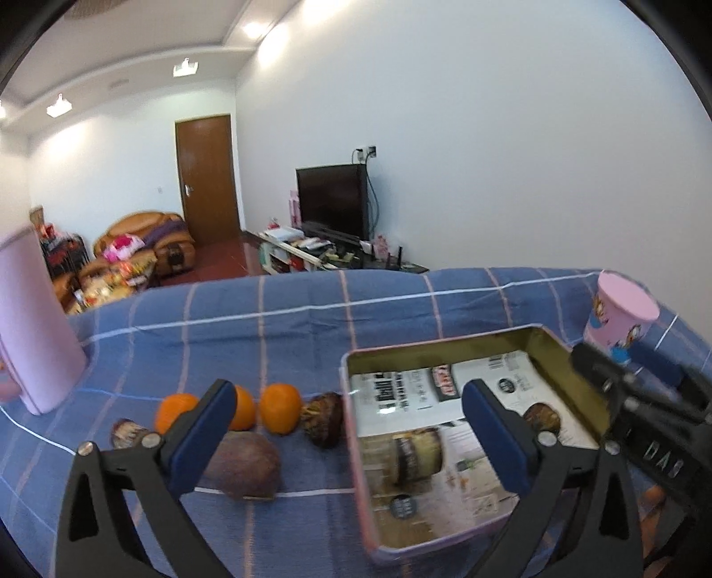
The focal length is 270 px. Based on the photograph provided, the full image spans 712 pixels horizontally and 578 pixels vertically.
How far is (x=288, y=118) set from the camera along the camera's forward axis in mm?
2043

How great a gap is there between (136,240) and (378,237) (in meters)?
2.866

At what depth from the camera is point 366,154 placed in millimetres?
1442

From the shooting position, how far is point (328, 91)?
152.5 centimetres

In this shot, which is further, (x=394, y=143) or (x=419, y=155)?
(x=394, y=143)

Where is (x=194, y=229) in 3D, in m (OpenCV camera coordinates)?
(-2.281, -1.112, 3.479)

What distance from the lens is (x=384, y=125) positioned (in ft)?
4.191

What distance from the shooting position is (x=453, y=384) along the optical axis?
22.1 cm

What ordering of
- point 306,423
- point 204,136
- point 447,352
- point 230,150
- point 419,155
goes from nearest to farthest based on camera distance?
point 306,423
point 447,352
point 419,155
point 204,136
point 230,150

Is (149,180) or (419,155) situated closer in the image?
(419,155)

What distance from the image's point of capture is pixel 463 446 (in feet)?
0.550

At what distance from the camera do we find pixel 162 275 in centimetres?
251.1

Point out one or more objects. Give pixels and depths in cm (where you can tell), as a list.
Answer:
- larger brown fruit [247,467]: 12.5 cm
- pink tin [445,340]: 21.4 cm
- television [332,200]: 163.5 cm
- tall pink jug [36,320]

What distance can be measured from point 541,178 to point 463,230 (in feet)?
1.475

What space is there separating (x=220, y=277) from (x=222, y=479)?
276.9cm

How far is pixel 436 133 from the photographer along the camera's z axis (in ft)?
3.453

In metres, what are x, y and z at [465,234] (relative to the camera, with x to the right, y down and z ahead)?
(0.534, -0.318, 1.129)

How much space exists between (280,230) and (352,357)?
6.803 feet
